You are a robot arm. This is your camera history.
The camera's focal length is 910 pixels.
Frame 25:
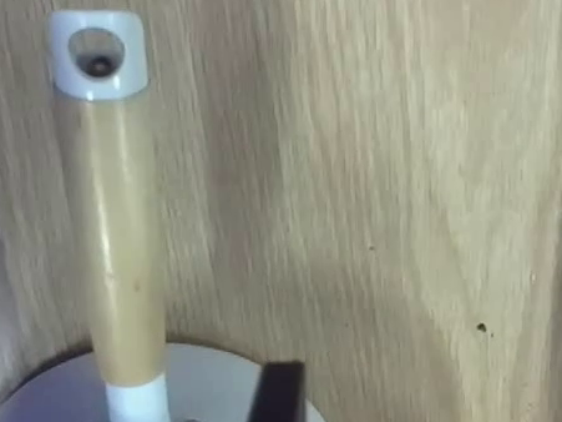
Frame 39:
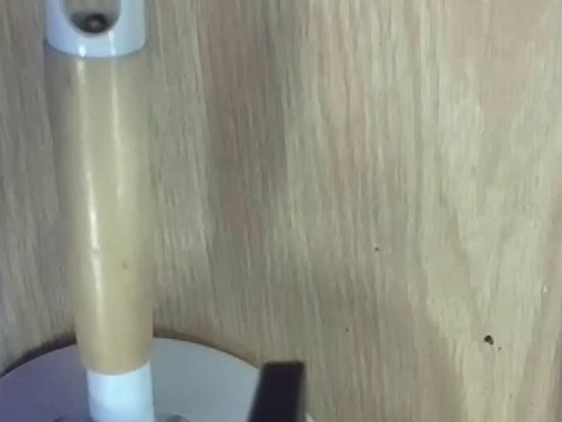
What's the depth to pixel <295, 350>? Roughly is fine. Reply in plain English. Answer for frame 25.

Close to 39 centimeters.

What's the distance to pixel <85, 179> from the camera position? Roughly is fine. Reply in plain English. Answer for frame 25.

It's roughly 26 centimeters from the lens.

